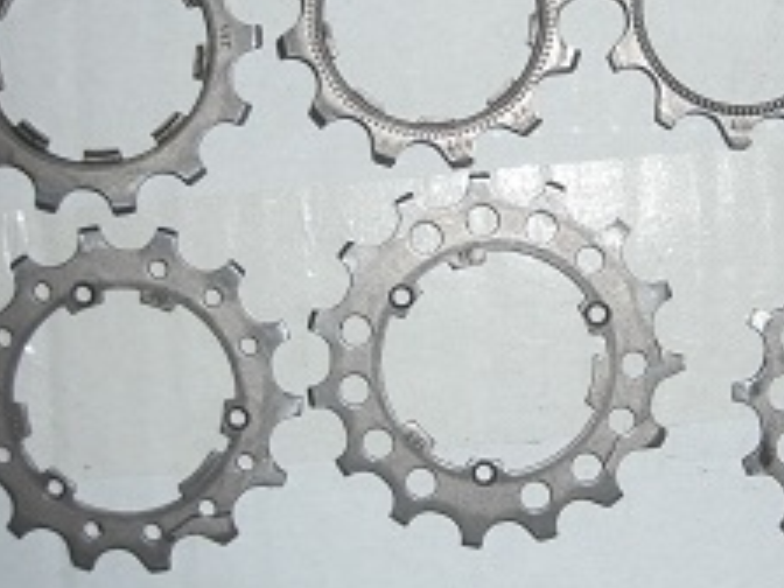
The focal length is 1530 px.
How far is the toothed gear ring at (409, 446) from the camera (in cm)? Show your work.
Edge pixels: (479, 173), (479, 545)
Physical size ≈ 6.2 cm
Size in pixels = 545 − 173 = 372 px
Depth = focal length × physical size ÷ size in pixels = 1530 × 6.2 ÷ 372 = 25.5 cm
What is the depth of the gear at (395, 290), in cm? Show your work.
Edge pixels: (328, 365), (684, 365)
Physical size ≈ 6.0 cm
Size in pixels = 684 − 328 = 356 px
Depth = focal length × physical size ÷ size in pixels = 1530 × 6.0 ÷ 356 = 25.8 cm
